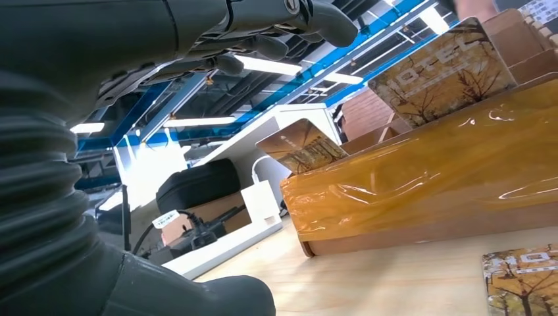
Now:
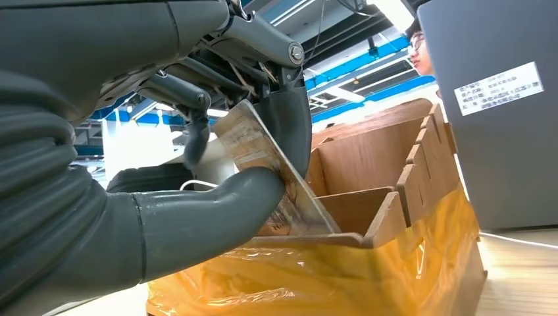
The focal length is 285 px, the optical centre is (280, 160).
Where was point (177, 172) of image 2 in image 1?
[223, 167]
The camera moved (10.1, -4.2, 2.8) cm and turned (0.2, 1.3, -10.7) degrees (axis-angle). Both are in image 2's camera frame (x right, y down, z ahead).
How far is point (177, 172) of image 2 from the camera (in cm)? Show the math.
Match in image 1: (223, 167)
Lens distortion: small
With the camera's turn undone = (223, 167) rotated by (-0.2, -1.3, 10.7) degrees = (216, 157)
Disparity in x = 216 − 177 = 39 px
Pixels from centre = 216 − 280 = -64 px
Depth = (focal length × move right − pixels from centre × move ahead) / disparity = (285 × 10.1 − (-64) × 2.8) / 39 = (2878.5 − (-179.2)) / 39 = 3057.7 / 39 = 78.4 cm
